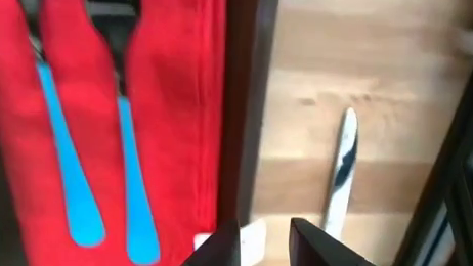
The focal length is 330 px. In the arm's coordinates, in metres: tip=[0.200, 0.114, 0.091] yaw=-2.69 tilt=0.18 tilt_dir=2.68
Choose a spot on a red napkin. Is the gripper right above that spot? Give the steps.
Red napkin: pixel (169, 113)
Going straight down, the gripper lands at: (232, 132)
Gap right in the picture ≈ -0.034 m
Gap up in the picture ≈ 0.012 m
Picture right, in the arm's axes = (cos(yaw), sin(yaw)) = (cos(-2.69), sin(-2.69)) = (-0.900, -0.436)
Picture up, in the arm's axes = (-sin(yaw), cos(yaw)) = (0.436, -0.900)
Move = gap right · picture right + gap up · picture up = -0.034 · (-0.900, -0.436) + 0.012 · (0.436, -0.900) = (0.036, 0.004) m
Goal = tip + move = (0.200, 0.114) + (0.036, 0.004) = (0.236, 0.118) m
Length of the move = √(0.036² + 0.004²) = 0.036 m
Lined up (within 0.02 m)? 0.036 ≥ 0.02, so no
